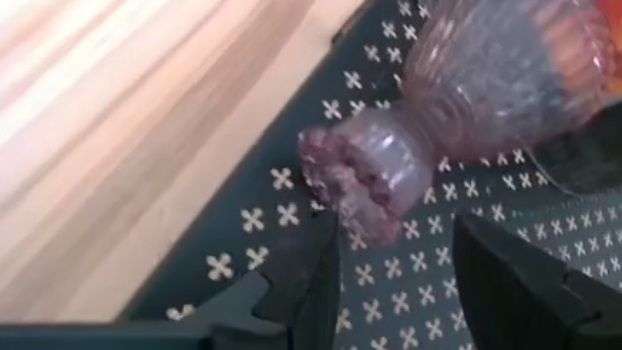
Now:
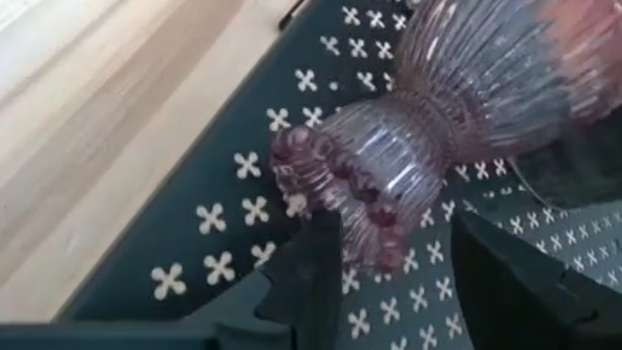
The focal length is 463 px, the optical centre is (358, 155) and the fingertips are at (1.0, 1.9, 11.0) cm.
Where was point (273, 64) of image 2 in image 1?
[328, 68]
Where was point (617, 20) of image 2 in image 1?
[586, 39]
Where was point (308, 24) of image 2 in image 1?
[352, 38]
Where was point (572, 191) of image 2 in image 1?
[583, 175]
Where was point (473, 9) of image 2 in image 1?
[465, 31]
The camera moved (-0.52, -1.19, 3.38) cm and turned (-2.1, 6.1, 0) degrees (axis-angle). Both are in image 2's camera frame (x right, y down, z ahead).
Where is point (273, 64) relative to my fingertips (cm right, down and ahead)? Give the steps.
In image 1: (328, 68)
Lens distortion: small
Without the rotation = (328, 68) rotated by (2.1, -6.1, 0) degrees = (278, 49)
Disparity in y = 49 − 64 = -15 px
Pixels from centre = 49 − 155 = -106 px
Depth = (focal length × move down − pixels from centre × move ahead) / disparity = (463 × (-1.19) − (-106) × 3.38) / (-15) = (-550.97 − (-358.28)) / (-15) = -192.69 / (-15) = 12.8 cm
Right of the camera = (x − centre x) × depth / focal length = (273 − 358) × 12.8 / 463 = -2.3 cm
Down from the camera = (y − centre y) × depth / focal length = (64 − 155) × 12.8 / 463 = -2.5 cm
From the fingertips = (right, down, depth) − fingertips = (-2.3, -2.5, 12.8) − (1.0, 1.9, 11.0) = (-3.3, -4.4, 1.8) cm
Is that point where the fingertips would close? no
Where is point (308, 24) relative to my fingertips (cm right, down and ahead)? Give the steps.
In image 1: (352, 38)
Lens distortion: small
Without the rotation = (352, 38) rotated by (2.1, -6.1, 0) degrees = (302, 19)
Disparity in x = 302 − 308 = -6 px, too small to triangulate
Depth by eye ≈ 13.8 cm
Right of the camera = (x − centre x) × depth / focal length = (308 − 358) × 13.8 / 463 = -1.5 cm
Down from the camera = (y − centre y) × depth / focal length = (24 − 155) × 13.8 / 463 = -3.9 cm
From the fingertips = (right, down, depth) − fingertips = (-1.5, -3.9, 13.8) − (1.0, 1.9, 11.0) = (-2.5, -5.8, 2.8) cm
Is that point where the fingertips would close? no
